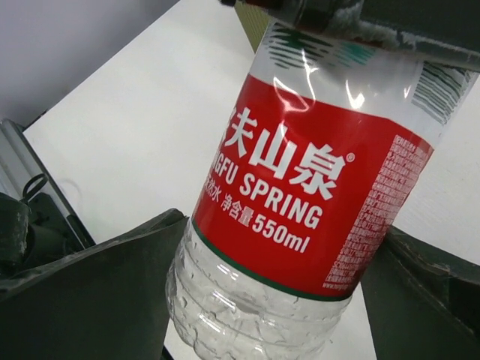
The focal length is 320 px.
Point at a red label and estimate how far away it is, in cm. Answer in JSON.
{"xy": [319, 164], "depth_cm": 8.2}
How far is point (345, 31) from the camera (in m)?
0.061
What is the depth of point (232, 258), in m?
0.089
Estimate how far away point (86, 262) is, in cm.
8.4
